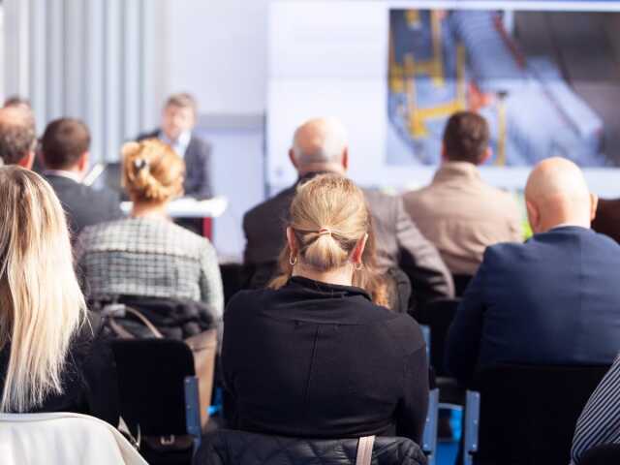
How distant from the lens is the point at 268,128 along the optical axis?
37.3 ft

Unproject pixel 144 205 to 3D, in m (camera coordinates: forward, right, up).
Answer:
(5.35, -0.56, 0.09)

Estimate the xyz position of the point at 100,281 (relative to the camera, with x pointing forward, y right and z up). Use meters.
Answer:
(5.16, -0.68, -0.16)

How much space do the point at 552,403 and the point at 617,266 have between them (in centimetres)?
52

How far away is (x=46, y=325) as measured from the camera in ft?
10.3

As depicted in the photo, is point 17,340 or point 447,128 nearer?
point 17,340

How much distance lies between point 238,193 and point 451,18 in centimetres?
254

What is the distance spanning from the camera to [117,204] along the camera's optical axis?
250 inches

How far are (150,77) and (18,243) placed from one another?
9730mm

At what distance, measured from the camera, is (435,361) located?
5.70 meters

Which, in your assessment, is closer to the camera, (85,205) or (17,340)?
(17,340)

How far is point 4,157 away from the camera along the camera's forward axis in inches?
253

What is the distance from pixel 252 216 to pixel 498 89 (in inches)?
243

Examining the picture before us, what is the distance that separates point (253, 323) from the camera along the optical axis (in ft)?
11.3

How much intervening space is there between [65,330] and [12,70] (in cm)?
1005

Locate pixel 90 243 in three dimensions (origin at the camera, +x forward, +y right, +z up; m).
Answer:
(5.21, -0.72, -0.04)

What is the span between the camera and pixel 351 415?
131 inches

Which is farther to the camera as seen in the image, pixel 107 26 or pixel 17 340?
pixel 107 26

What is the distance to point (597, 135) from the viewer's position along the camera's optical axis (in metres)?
11.5

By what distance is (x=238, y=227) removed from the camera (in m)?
12.9

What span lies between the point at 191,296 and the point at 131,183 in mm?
452

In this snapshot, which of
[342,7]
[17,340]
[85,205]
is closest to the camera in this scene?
[17,340]

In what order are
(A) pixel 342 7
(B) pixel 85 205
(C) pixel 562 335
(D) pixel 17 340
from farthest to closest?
(A) pixel 342 7 > (B) pixel 85 205 > (C) pixel 562 335 > (D) pixel 17 340
